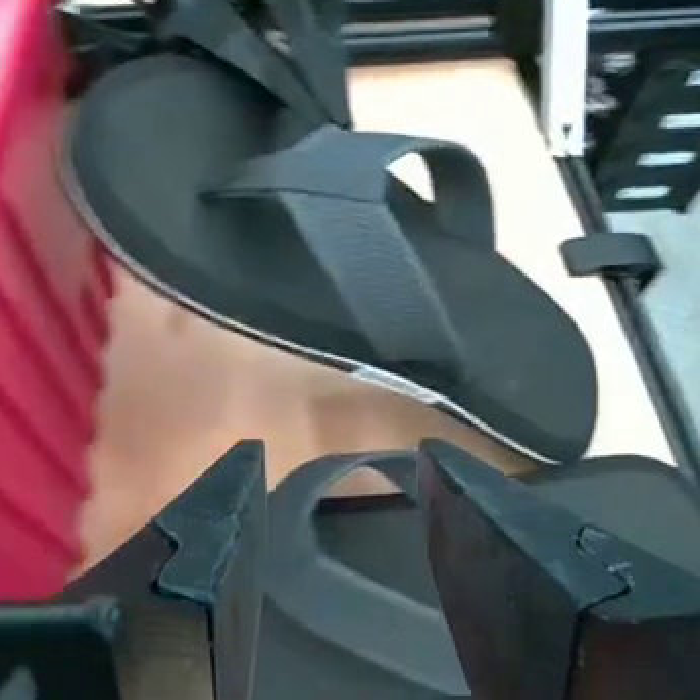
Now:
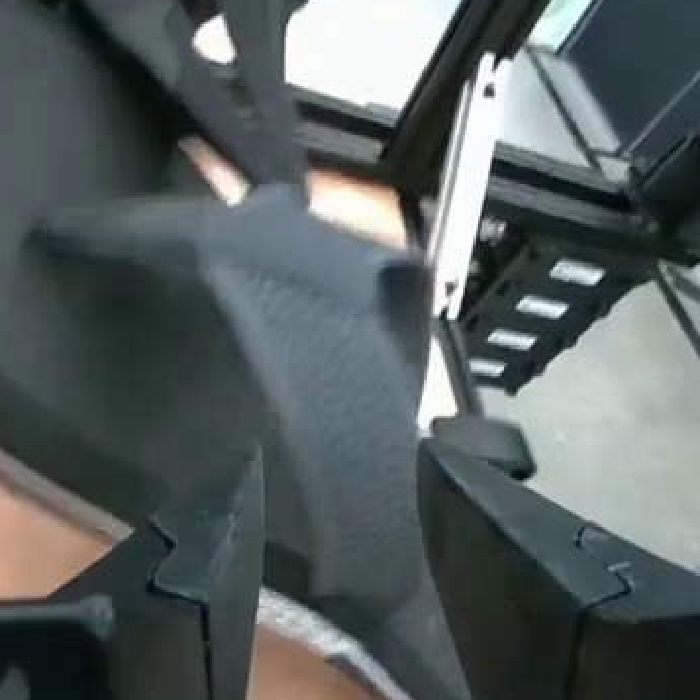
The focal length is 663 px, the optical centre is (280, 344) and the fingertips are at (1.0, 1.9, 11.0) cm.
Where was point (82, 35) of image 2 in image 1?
[212, 65]
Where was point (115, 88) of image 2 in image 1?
[236, 90]
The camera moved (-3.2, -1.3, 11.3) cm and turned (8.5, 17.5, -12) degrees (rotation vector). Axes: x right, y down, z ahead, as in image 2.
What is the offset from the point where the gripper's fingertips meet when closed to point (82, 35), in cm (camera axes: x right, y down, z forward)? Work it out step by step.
Same point in image 1: (212, 65)
Lens distortion: small
With the camera's turn undone = (212, 65) rotated by (-8.5, -17.5, 12) degrees = (57, 131)
Shift in y = 131 - 35 = 96 px
Pixels from centre = 131 - 344 = -213 px
Depth = (focal length * move down - pixels from centre * move ahead) / shift = (663 * (-1.3) - (-213) * 11.3) / 96 = (-861.9 - (-2406.9)) / 96 = 1545 / 96 = 16.1 cm
Right of the camera = (x - centre x) * depth / focal length = (82 - 280) * 16.1 / 663 = -4.8 cm
Down from the camera = (y - centre y) * depth / focal length = (35 - 344) * 16.1 / 663 = -7.5 cm
Offset = (right, down, depth) - fingertips = (-4.8, -7.5, 16.1) - (1.0, 1.9, 11.0) = (-5.8, -9.4, 5.1) cm
Between the fingers? no
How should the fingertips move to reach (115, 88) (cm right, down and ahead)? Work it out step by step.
Same point in image 1: (236, 90)
Lens distortion: small
With the camera's turn undone = (236, 90) rotated by (-8.5, -17.5, 12) degrees = (76, 162)
Shift in y = 162 - 88 = 74 px
Pixels from centre = 162 - 344 = -182 px
Depth = (focal length * move down - pixels from centre * move ahead) / shift = (663 * (-1.3) - (-182) * 11.3) / 74 = (-861.9 - (-2056.6)) / 74 = 1194.7 / 74 = 16.1 cm
Right of the camera = (x - centre x) * depth / focal length = (115 - 280) * 16.1 / 663 = -4.0 cm
Down from the camera = (y - centre y) * depth / focal length = (88 - 344) * 16.1 / 663 = -6.2 cm
Offset = (right, down, depth) - fingertips = (-4.0, -6.2, 16.1) - (1.0, 1.9, 11.0) = (-5.0, -8.1, 5.1) cm
Between the fingers? no
